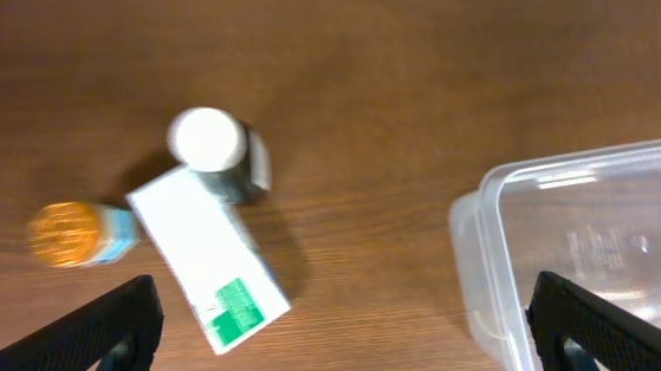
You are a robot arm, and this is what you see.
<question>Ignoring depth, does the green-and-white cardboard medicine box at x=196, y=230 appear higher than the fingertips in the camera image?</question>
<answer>Yes.</answer>
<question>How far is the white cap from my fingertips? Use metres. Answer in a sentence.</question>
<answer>The distance from the fingertips to the white cap is 0.123 meters.</answer>
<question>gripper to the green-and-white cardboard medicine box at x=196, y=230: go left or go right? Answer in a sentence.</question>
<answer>The green-and-white cardboard medicine box is positioned to the gripper's left.</answer>
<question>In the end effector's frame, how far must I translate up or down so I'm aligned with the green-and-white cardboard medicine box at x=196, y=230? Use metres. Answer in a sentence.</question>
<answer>The up/down move of the end effector in its own frame that lines it up with the green-and-white cardboard medicine box at x=196, y=230 is 0.081 meters down.</answer>
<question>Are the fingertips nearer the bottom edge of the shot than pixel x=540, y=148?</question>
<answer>Yes.</answer>
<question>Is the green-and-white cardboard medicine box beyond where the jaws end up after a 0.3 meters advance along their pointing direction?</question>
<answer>no</answer>
